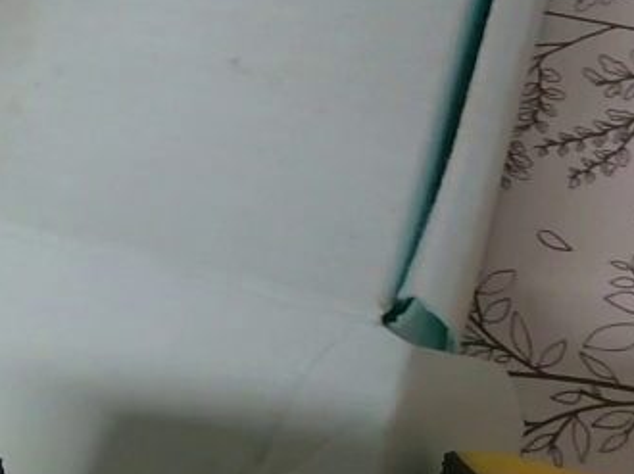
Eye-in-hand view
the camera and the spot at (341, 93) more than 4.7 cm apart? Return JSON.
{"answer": true}
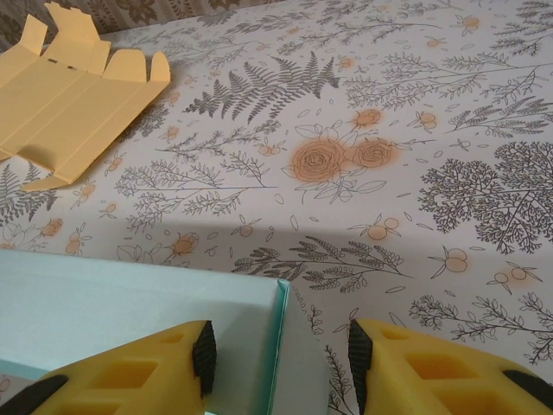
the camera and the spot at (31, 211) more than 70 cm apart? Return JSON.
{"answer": false}
